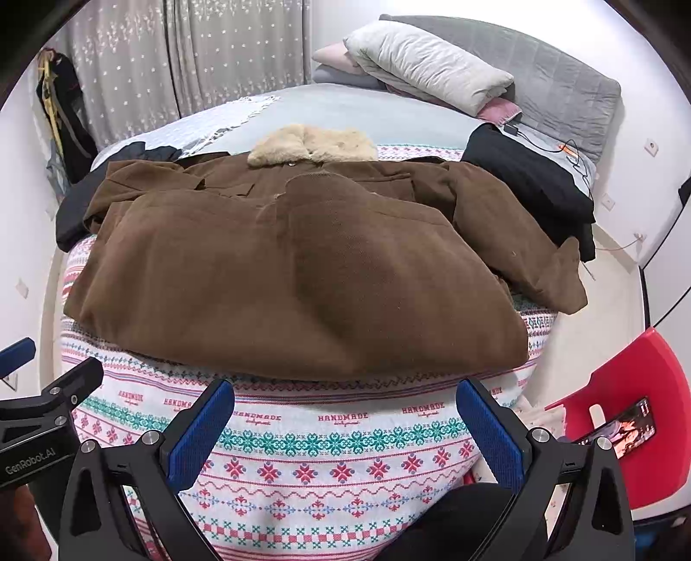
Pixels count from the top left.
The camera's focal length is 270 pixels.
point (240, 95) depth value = 1.775 m
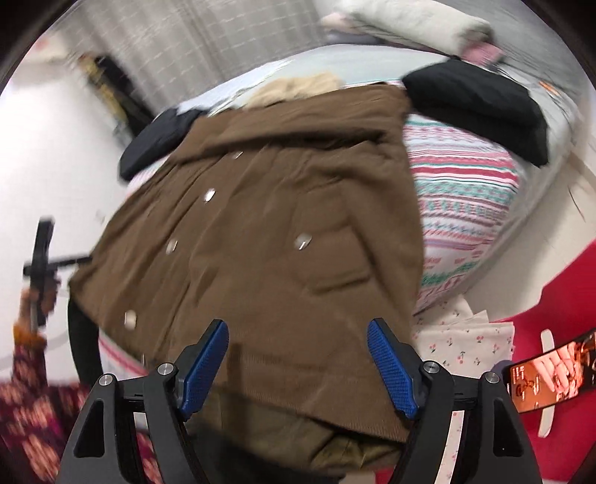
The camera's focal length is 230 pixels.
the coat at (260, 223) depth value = 0.267 m
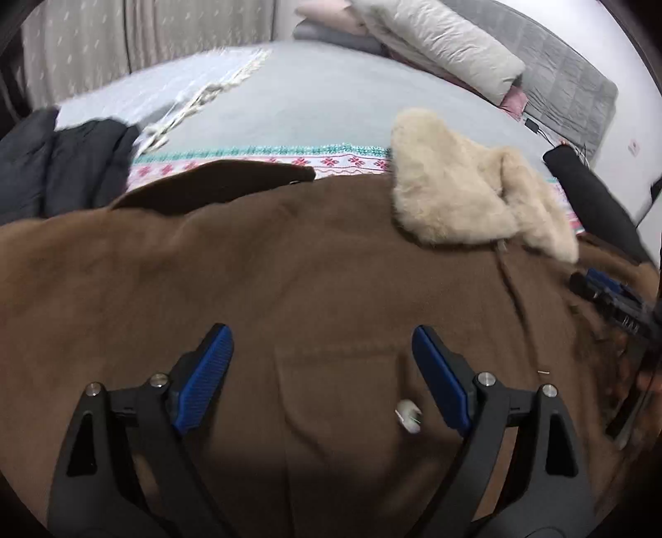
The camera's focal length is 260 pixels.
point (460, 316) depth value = 0.134 m
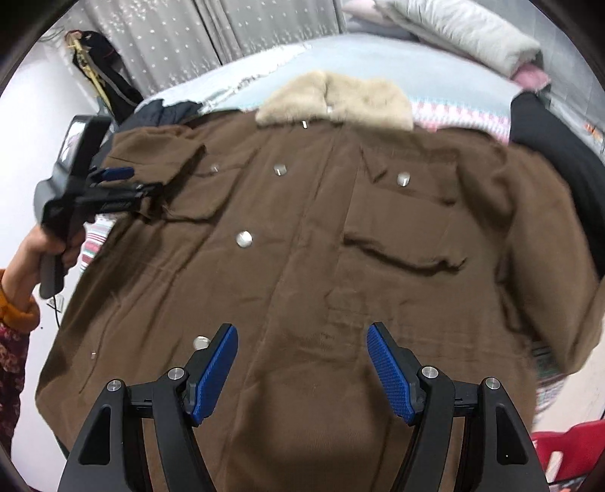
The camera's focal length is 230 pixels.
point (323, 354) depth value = 0.166 m
